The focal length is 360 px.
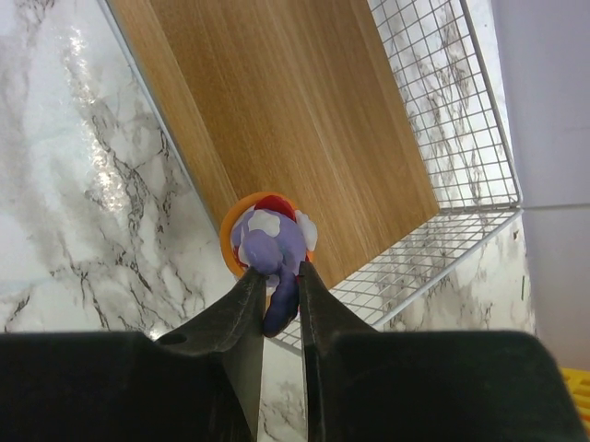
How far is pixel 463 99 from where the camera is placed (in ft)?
1.188

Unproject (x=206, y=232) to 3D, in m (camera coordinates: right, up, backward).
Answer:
(-0.058, -0.006, -0.230)

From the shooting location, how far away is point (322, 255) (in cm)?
25.7

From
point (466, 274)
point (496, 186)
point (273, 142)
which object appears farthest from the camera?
point (496, 186)

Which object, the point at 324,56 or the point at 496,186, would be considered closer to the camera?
the point at 324,56

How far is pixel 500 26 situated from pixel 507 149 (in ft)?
0.726

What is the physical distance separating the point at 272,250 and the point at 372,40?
223 millimetres

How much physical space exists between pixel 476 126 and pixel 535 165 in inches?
3.57

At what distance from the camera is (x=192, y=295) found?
0.225 meters

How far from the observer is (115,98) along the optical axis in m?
0.207

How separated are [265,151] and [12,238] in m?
0.147

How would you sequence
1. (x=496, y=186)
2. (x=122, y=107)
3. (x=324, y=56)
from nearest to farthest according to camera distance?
(x=122, y=107), (x=324, y=56), (x=496, y=186)

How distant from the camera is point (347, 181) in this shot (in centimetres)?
27.0

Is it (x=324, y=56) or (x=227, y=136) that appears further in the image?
(x=324, y=56)

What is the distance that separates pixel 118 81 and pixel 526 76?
401 mm

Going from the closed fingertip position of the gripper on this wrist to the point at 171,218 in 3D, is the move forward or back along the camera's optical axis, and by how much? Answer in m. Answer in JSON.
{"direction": "forward", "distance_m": 0.071}

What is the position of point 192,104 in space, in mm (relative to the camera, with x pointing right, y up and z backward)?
(-63, 71, -215)

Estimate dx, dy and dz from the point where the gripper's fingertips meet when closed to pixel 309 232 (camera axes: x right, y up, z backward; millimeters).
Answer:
(12, 15, -30)

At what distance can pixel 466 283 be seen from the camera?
1.174ft

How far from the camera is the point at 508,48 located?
0.393m

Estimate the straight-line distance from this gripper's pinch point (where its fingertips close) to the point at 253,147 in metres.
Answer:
0.110

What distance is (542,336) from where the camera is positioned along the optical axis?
1.393 ft

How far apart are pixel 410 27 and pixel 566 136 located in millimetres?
200

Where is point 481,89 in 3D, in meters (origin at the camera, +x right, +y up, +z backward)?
(0.195, 0.141, -0.380)

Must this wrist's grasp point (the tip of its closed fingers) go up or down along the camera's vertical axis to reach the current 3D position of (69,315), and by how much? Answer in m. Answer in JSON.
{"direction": "down", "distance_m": 0.030}

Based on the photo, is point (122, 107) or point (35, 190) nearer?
point (35, 190)

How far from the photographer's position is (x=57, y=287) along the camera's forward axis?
190 mm
